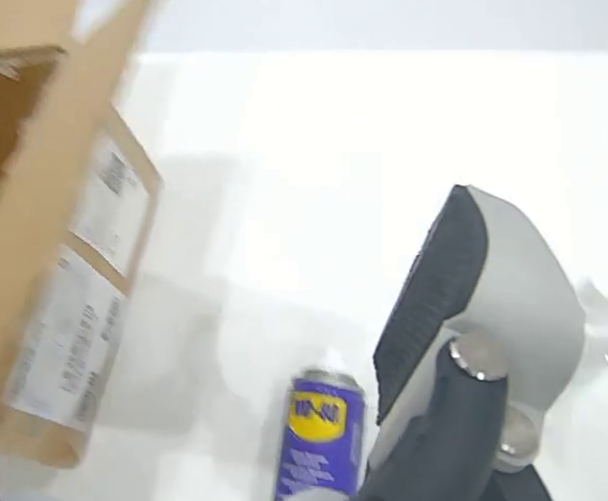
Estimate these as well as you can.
depth of the point at <327, 117> = 16.8 inches
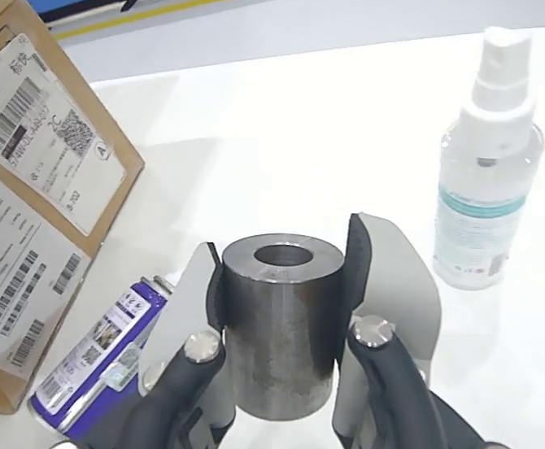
depth of the point at <387, 115> = 12.5 inches
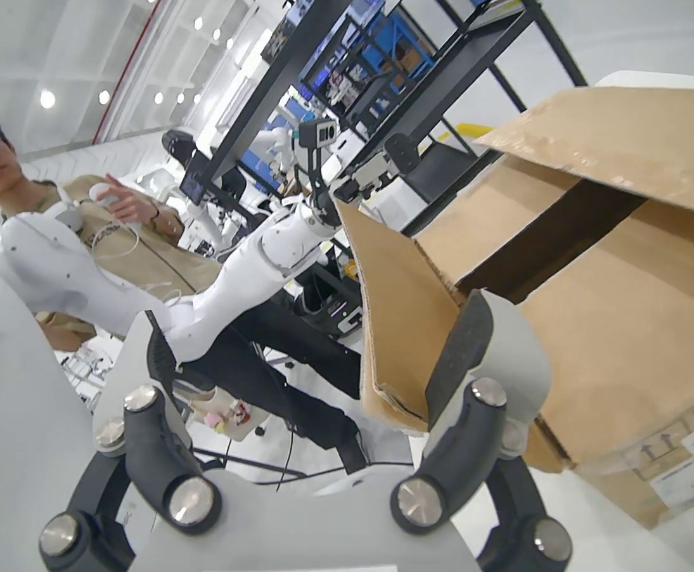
depth of the point at <588, 321> = 7.7 inches
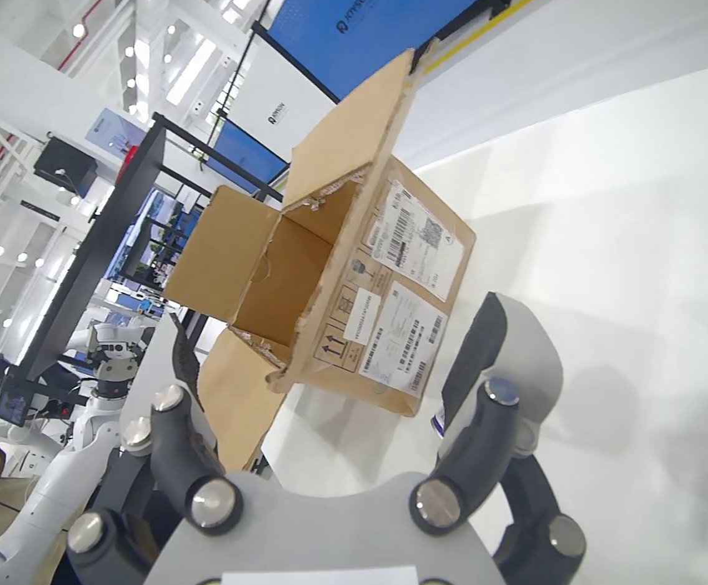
depth of the point at <41, 137> = 86.1 inches
